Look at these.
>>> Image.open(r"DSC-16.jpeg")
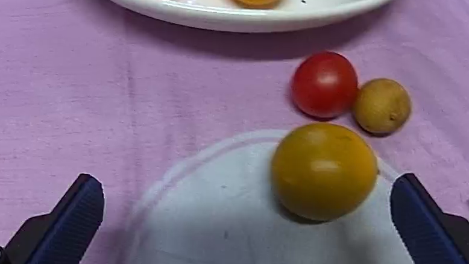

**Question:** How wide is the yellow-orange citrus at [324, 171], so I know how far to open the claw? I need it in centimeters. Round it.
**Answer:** 4cm.

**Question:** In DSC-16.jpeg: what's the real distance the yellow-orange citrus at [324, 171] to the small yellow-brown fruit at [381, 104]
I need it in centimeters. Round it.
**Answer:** 5cm.

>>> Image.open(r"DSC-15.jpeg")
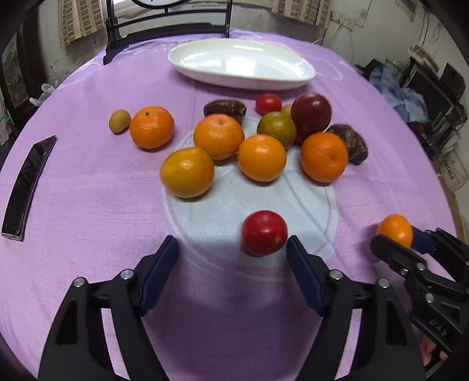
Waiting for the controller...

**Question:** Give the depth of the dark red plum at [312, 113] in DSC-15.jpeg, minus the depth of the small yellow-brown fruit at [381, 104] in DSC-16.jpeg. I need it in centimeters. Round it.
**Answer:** -2cm.

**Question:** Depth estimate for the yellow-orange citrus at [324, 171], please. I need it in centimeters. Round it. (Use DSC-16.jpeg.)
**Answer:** 12cm.

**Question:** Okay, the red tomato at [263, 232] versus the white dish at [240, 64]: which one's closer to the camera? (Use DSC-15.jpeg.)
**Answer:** The red tomato.

